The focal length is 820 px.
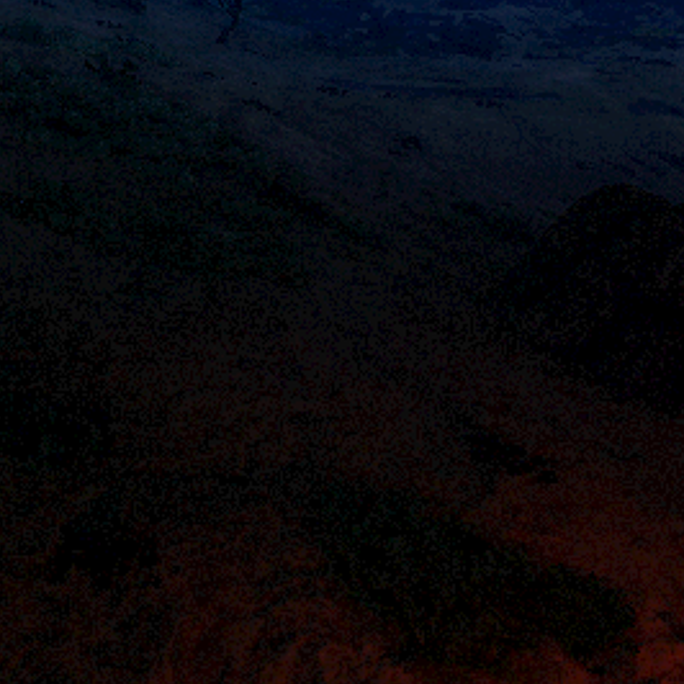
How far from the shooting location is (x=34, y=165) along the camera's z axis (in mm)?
9041

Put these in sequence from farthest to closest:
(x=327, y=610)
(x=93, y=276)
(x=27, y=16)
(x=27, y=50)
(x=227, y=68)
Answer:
(x=227, y=68)
(x=27, y=16)
(x=27, y=50)
(x=93, y=276)
(x=327, y=610)

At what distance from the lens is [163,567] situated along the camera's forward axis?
13.2 ft

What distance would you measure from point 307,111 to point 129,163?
733cm

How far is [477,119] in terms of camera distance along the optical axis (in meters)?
19.7

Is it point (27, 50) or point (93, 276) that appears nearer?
point (93, 276)

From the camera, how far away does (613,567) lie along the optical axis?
5332 mm

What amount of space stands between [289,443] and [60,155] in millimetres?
5965

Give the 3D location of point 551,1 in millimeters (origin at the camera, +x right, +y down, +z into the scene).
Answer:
(7765, -12878, 31524)

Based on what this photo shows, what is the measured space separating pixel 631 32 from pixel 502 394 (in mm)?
24636

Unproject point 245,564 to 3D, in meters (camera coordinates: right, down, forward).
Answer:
(-0.52, 1.15, 4.26)

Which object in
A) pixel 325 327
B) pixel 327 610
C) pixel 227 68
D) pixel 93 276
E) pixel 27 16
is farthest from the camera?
pixel 227 68

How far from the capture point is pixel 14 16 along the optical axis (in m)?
17.2

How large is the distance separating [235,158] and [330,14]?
23.1 meters

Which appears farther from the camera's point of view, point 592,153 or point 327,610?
point 592,153

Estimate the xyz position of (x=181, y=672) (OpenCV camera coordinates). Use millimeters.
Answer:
(-710, 1428, 3532)

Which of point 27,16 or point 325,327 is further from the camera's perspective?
point 27,16

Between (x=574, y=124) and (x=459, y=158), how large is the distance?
5130 mm

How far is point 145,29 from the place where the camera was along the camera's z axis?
21069 mm

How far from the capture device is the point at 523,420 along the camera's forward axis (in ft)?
22.6

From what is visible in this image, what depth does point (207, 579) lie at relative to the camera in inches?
161

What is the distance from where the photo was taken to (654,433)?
7.39 metres

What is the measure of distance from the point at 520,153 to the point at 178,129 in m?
8.67
